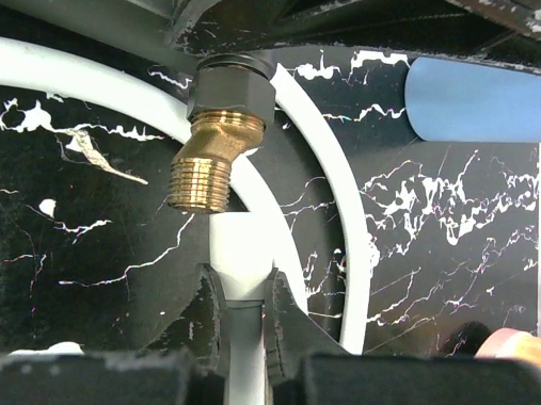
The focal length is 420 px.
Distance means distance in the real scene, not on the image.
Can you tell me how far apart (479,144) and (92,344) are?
1.148ft

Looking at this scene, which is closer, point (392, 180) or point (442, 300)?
point (392, 180)

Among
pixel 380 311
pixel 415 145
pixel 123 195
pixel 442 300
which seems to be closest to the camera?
pixel 123 195

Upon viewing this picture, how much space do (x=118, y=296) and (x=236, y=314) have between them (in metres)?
0.060

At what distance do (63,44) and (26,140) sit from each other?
0.037 meters

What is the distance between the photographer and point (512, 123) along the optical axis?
245mm

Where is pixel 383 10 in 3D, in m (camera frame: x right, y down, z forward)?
(0.027, -0.046, 0.103)

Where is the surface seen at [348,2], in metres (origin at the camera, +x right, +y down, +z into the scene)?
(0.016, -0.040, 0.086)

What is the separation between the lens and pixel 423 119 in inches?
11.33

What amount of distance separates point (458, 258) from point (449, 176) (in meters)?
0.070

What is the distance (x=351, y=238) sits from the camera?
0.240 m

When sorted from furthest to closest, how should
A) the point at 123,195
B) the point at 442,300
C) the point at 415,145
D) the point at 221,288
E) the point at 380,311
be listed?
1. the point at 442,300
2. the point at 415,145
3. the point at 380,311
4. the point at 123,195
5. the point at 221,288

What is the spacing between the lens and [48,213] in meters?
0.145

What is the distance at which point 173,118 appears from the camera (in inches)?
6.34

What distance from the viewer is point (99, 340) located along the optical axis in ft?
0.516

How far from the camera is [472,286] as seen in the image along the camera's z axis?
0.372 m

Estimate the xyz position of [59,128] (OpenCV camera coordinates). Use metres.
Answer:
(-0.076, -0.027, 0.148)

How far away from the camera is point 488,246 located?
39.2cm

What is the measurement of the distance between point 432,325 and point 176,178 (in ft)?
0.898

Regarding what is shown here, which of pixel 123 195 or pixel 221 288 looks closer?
pixel 221 288

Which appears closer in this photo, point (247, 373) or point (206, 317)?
point (206, 317)

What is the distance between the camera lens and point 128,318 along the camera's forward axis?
0.165 m

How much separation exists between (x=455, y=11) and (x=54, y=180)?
0.134 meters
